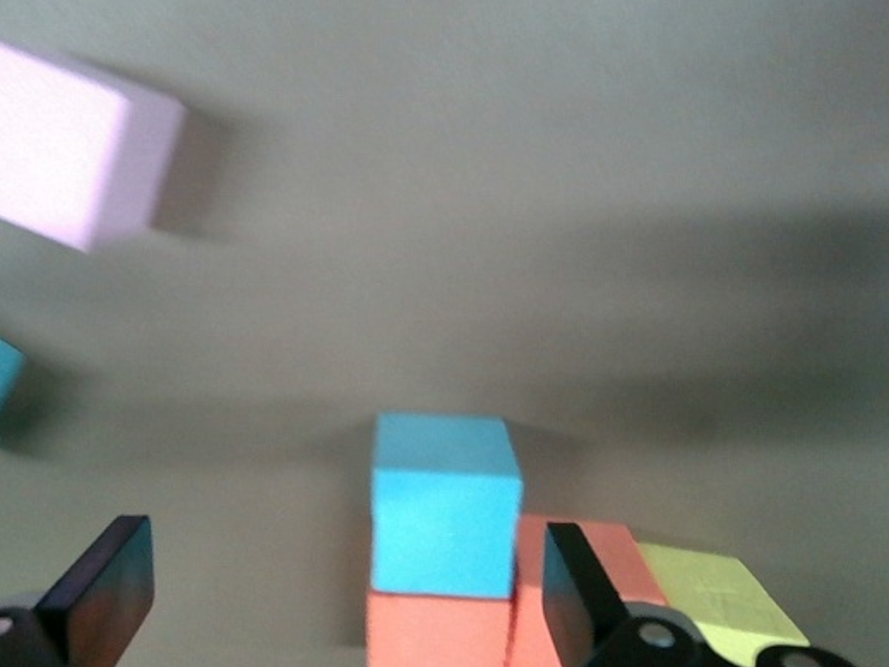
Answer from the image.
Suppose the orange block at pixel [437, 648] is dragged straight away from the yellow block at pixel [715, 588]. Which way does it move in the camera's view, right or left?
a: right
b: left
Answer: b
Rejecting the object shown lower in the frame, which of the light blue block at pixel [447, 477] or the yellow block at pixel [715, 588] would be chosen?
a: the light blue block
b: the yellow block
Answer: a
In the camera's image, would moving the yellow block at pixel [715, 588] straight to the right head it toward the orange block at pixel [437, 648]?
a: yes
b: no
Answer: b
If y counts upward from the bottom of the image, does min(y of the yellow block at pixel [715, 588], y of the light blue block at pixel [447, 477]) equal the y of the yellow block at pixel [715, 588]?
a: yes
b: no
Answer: a
